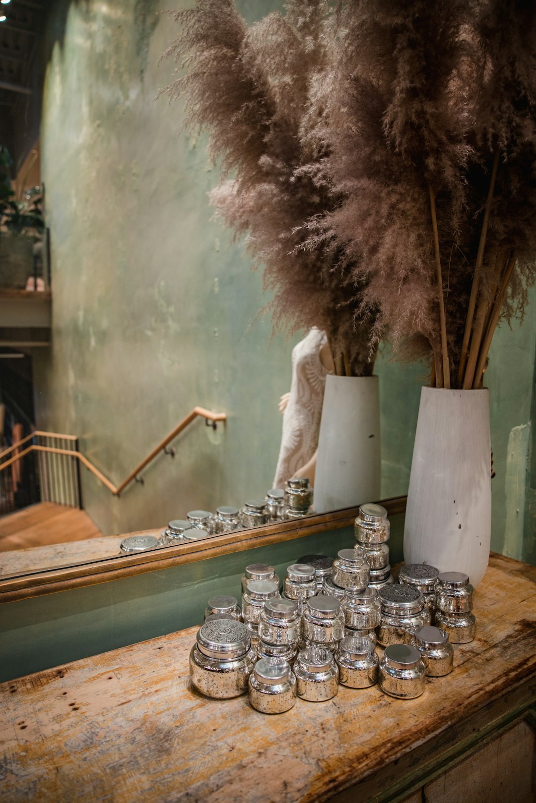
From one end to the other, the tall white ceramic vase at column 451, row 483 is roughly 346 mm.
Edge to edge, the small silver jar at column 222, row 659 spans 99 mm.
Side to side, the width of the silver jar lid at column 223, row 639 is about 83 mm.
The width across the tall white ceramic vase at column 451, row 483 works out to 151 mm.
